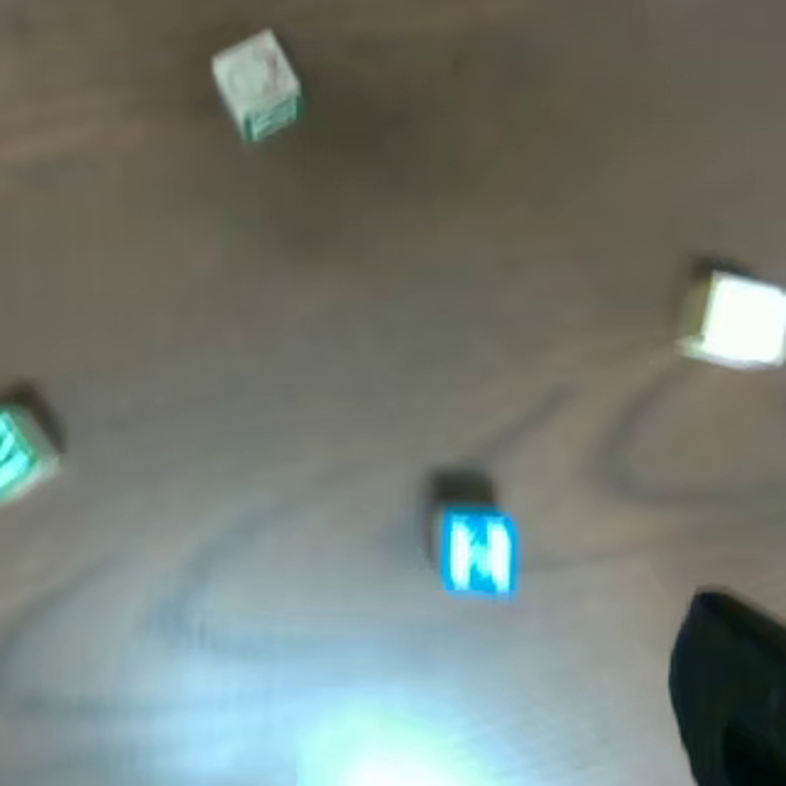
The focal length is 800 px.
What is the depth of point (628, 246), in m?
0.37
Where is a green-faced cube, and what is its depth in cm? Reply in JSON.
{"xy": [255, 77], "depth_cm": 34.9}
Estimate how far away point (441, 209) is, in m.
0.37
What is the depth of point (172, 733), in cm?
35.1
